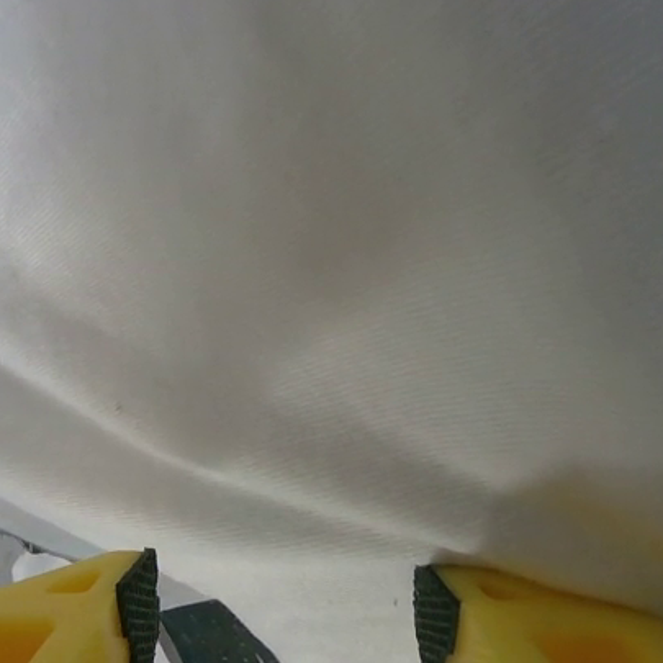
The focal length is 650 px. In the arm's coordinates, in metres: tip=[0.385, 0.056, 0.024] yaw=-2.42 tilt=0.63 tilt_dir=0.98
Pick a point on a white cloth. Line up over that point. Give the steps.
White cloth: pixel (302, 254)
Going straight down, the gripper lands at: (328, 536)
Error right in the picture ~ -0.007 m
Error up in the picture ~ 0.046 m
Picture right, in the arm's axes = (cos(yaw), sin(yaw)) = (cos(-2.42), sin(-2.42)) = (-0.751, -0.661)
Picture up, in the arm's axes = (-sin(yaw), cos(yaw)) = (0.661, -0.751)
Move = error right * picture right + error up * picture up = -0.007 * (-0.751, -0.661) + 0.046 * (0.661, -0.751) = (0.036, -0.030) m
Target = tip + move = (0.385, 0.056) + (0.036, -0.030) = (0.421, 0.026) m
Length of the move = sqrt(0.036**2 + (-0.030)**2) = 0.047 m
Lined up before the move (within 0.02 m)? 0.047 >= 0.02, so no
